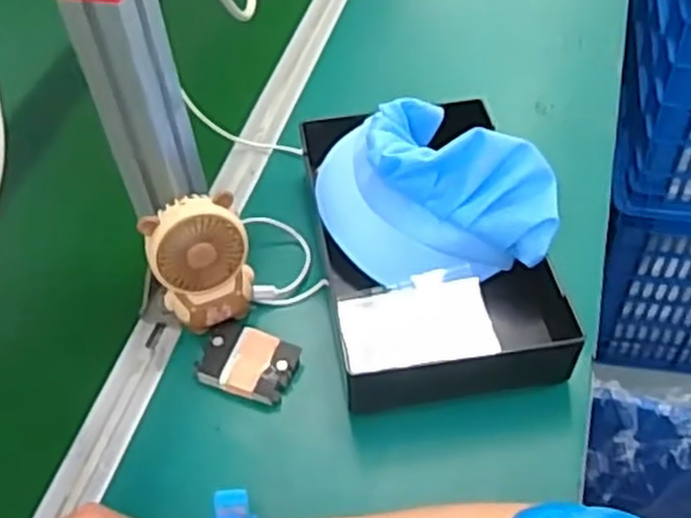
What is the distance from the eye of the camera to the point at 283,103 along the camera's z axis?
80.9cm

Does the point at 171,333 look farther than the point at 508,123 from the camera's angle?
No

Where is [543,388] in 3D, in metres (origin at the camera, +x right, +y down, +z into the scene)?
(0.146, 0.096, 0.582)

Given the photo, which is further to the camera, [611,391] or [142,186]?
[611,391]

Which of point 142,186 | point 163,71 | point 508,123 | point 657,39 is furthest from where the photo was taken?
point 657,39

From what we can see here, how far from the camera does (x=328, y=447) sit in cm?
55.2

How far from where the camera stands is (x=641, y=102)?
43.19 inches

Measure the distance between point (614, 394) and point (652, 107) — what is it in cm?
49.9

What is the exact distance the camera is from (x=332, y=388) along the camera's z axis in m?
0.58

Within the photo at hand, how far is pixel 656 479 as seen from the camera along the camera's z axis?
2.366 feet

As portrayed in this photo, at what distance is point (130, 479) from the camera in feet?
1.77

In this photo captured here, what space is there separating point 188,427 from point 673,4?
2.635ft

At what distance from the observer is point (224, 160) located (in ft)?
2.47

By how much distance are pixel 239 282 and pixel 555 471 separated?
10.31 inches

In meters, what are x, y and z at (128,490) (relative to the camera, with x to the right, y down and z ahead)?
(-0.147, 0.157, 0.532)

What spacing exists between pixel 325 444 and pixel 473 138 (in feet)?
0.83

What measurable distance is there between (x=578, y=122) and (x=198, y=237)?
16.46 inches

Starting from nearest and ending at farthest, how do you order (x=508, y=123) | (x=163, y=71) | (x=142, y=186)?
(x=163, y=71)
(x=142, y=186)
(x=508, y=123)

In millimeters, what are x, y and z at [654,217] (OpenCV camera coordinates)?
(479, -65, 1227)

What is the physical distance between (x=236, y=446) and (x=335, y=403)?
0.253 feet

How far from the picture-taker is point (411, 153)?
587mm

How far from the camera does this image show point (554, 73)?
83.9 cm
